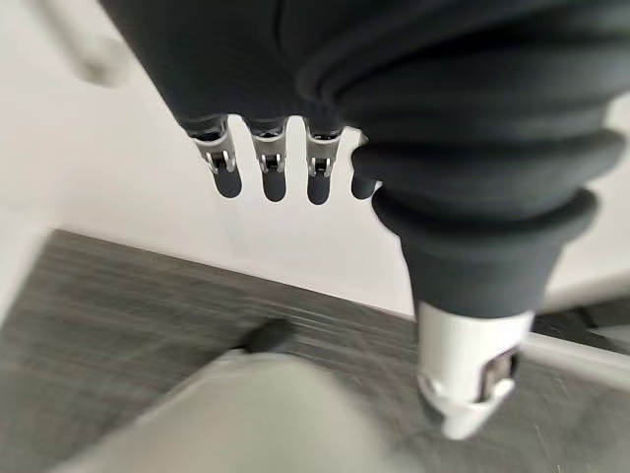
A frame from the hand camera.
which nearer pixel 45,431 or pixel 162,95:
pixel 162,95
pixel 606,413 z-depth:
62.6 cm
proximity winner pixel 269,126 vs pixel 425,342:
pixel 425,342
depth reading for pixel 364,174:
6.6 cm
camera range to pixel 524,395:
61.5 cm
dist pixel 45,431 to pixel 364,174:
73.6 cm
